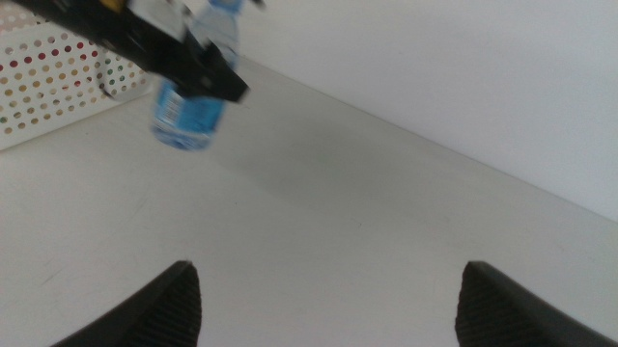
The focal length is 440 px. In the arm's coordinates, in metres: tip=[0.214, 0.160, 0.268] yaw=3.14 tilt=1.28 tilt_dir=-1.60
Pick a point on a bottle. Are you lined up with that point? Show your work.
Bottle: pixel (188, 107)
Where the gripper would land, going straight down: below the picture
Offset right in the picture ~ -0.106 m
Offset up in the picture ~ 0.269 m
Picture right, in the arm's axes = (cos(yaw), sin(yaw)) = (cos(3.14), sin(3.14)) = (-1.000, 0.002)
Picture up, in the arm's axes = (-sin(yaw), cos(yaw)) = (-0.002, -1.000)
Move = offset right * picture right + offset up * picture up = -0.106 * (-1.000, 0.002) + 0.269 * (-0.002, -1.000) = (0.105, -0.269) m
New position = tip + move = (0.214, 0.160) + (0.105, -0.269) = (0.319, -0.109) m
Length of the move = sqrt(0.105**2 + (-0.269)**2) = 0.289 m
Lined up (within 0.02 m)? 0.289 >= 0.02, so no
